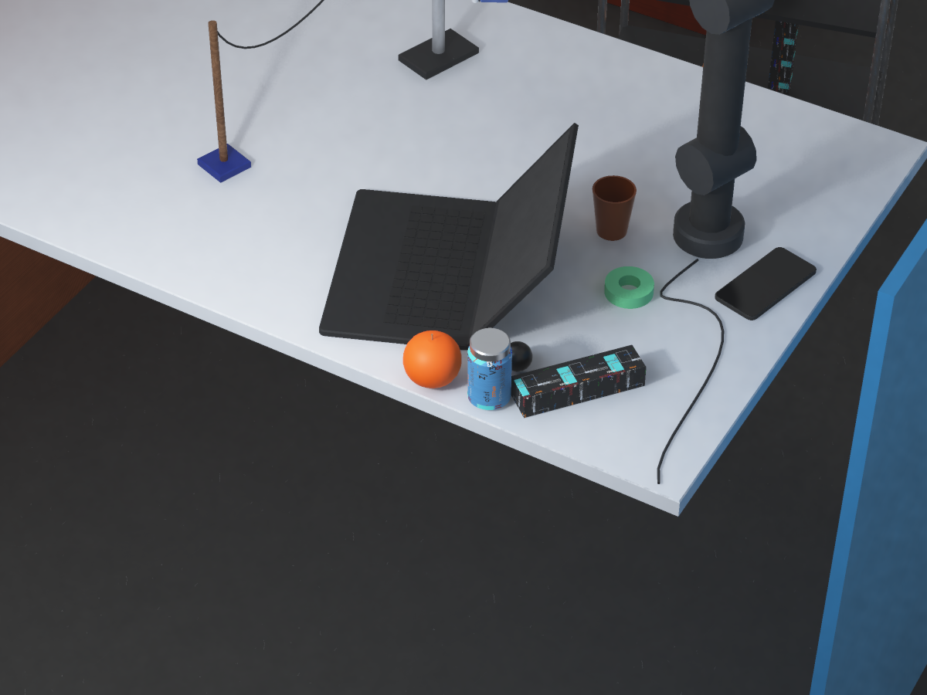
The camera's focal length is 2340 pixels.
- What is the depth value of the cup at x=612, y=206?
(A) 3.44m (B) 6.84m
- A
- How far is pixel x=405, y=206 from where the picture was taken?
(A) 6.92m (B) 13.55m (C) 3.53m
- C
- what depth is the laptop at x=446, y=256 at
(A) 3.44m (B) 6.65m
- A
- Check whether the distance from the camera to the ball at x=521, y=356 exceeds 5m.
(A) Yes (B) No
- B
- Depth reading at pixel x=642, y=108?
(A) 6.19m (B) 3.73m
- B
